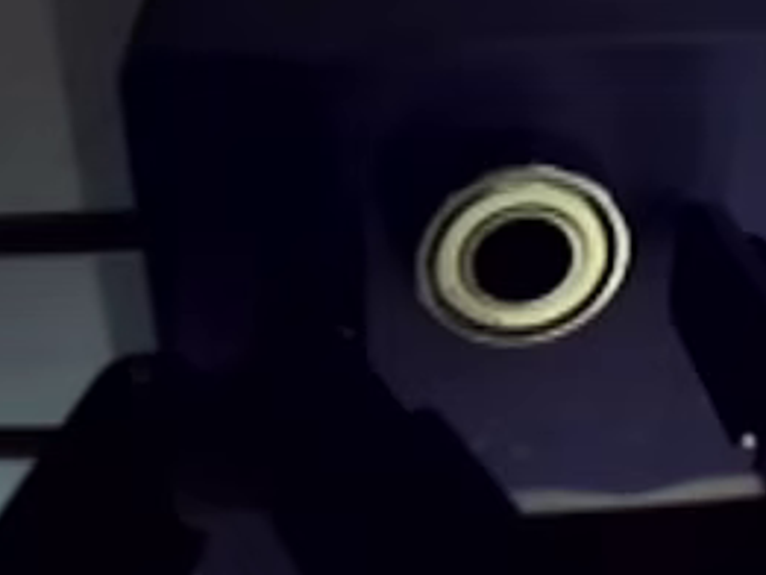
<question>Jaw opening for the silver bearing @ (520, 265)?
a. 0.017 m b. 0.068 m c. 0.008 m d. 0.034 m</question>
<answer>d.</answer>
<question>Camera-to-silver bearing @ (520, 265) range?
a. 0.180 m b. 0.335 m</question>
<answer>a.</answer>
